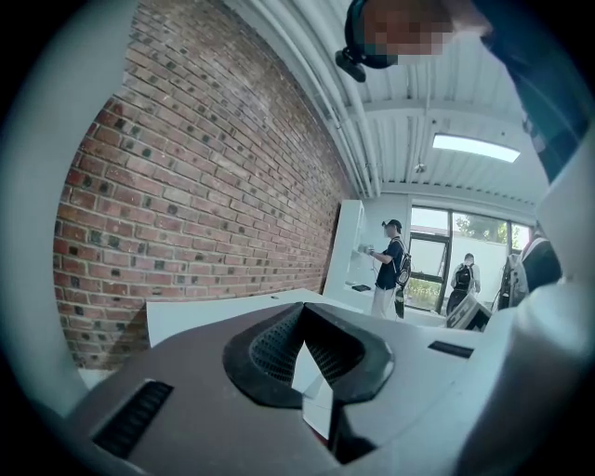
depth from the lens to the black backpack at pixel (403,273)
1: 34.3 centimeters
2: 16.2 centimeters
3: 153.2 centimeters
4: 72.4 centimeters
3: 153.2 centimeters
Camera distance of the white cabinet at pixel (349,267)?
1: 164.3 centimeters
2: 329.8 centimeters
1: 164.3 centimeters
